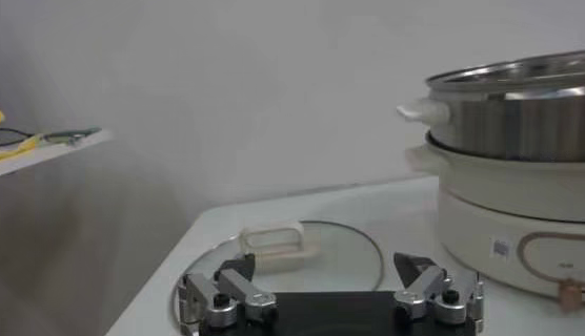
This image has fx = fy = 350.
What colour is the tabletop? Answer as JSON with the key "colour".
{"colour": "white"}
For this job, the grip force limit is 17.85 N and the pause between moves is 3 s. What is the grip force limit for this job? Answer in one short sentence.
The grip force limit is 17.85 N.
How far does pixel (237, 155) lie from the point of view of this shot, in centimeters? Format: JSON
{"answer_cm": 75.3}
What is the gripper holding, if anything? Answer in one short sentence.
The gripper's jaws are open and it doesn't appear to be holding anything.
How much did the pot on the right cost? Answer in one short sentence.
The photo doesn't show what the pot cost, so I can't tell.
